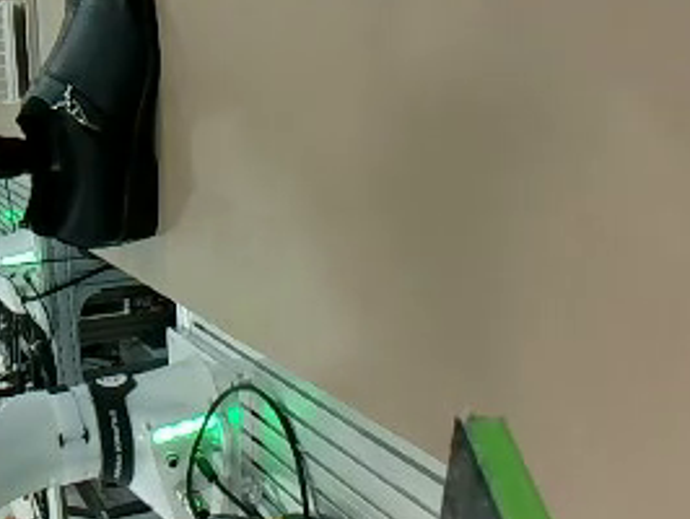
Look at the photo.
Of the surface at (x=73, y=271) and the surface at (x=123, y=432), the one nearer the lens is the surface at (x=123, y=432).
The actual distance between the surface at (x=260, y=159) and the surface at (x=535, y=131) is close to 0.258 m.
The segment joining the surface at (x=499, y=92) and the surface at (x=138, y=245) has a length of 0.535 m.
